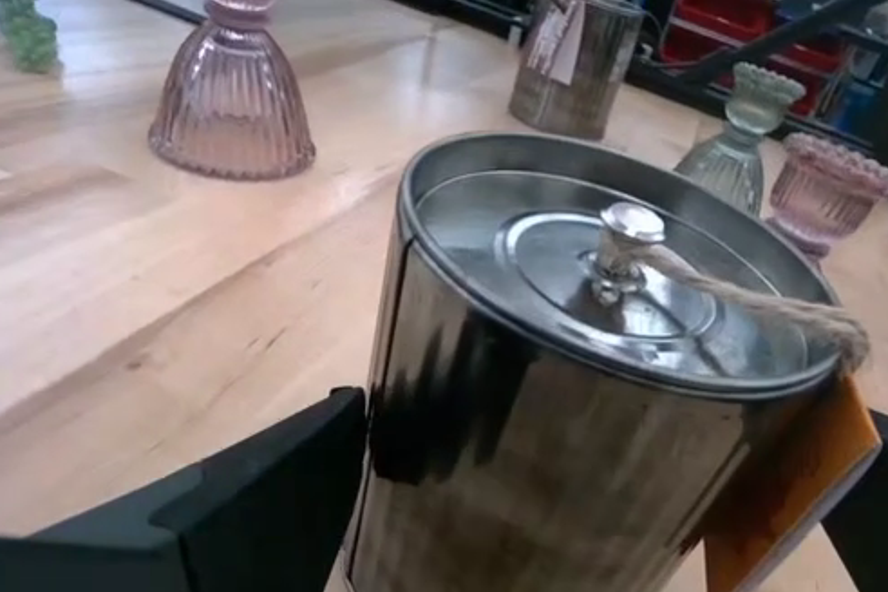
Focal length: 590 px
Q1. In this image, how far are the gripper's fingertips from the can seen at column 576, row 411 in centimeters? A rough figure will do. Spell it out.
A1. Four centimetres

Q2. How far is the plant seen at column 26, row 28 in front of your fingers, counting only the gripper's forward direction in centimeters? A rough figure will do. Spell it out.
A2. Twenty-three centimetres

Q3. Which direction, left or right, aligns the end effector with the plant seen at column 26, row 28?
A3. Left

